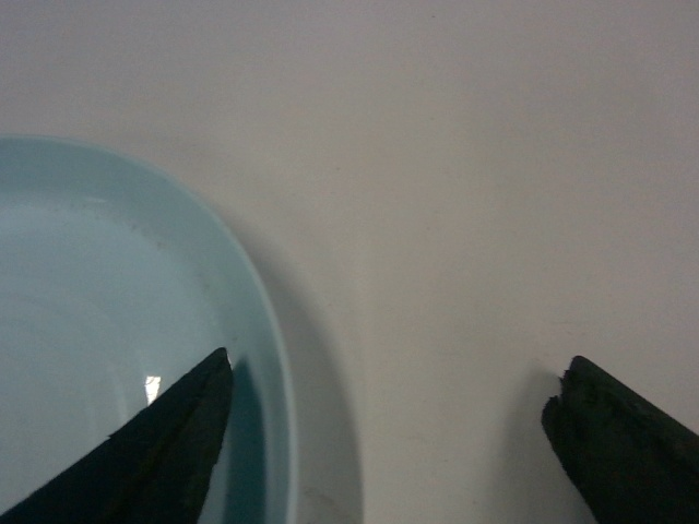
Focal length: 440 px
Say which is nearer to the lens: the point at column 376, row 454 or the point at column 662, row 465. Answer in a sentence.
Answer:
The nearer one is the point at column 662, row 465.
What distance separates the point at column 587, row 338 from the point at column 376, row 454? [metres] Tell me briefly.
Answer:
~0.059 m
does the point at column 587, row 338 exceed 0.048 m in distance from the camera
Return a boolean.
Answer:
True
